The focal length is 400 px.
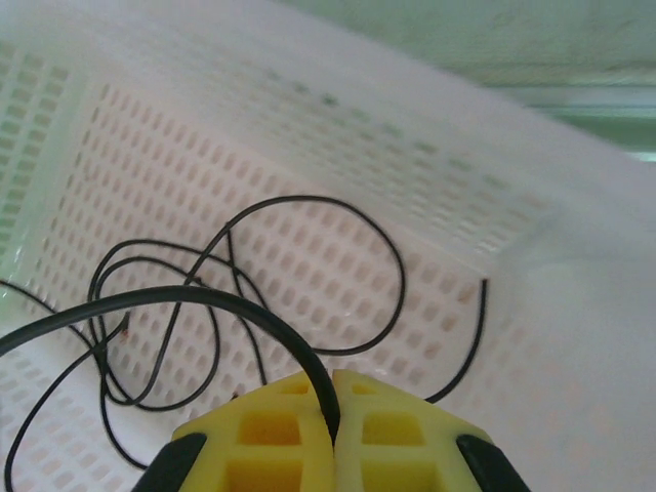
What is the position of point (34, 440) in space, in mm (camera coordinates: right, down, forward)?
(-164, 109, 224)

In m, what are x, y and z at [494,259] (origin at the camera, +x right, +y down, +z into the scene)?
(0.070, 0.006, 0.167)

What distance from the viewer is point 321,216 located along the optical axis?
0.206 m

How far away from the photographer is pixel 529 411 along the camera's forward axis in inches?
7.24

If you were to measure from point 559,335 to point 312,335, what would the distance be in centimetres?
11.6

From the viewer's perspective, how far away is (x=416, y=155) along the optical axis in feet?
0.386

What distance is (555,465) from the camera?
18.1 centimetres

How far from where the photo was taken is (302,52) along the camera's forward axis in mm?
105

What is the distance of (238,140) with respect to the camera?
0.720 feet

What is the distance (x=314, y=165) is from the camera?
0.197m

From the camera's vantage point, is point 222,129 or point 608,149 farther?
point 222,129

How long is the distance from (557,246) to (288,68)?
9.4cm

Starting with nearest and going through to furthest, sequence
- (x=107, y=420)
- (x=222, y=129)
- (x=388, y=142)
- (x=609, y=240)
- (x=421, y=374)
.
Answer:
(x=609, y=240) → (x=388, y=142) → (x=421, y=374) → (x=222, y=129) → (x=107, y=420)

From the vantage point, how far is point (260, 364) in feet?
0.715

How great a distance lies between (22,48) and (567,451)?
347 millimetres

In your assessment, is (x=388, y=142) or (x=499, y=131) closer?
(x=499, y=131)

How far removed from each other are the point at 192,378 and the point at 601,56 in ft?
0.773
